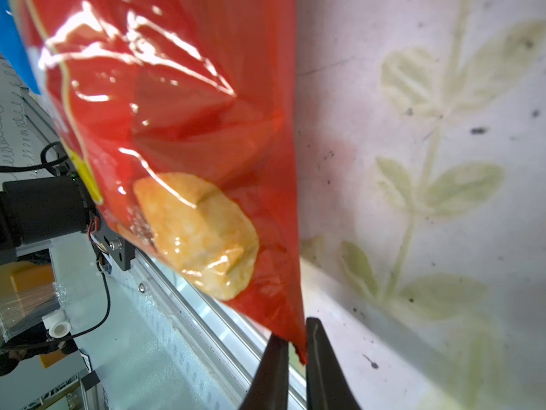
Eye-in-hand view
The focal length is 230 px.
Are my finger tips less than 0.05 meters off from the red chip bag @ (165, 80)? Write 1 for yes and 0 for no.
Answer:
0
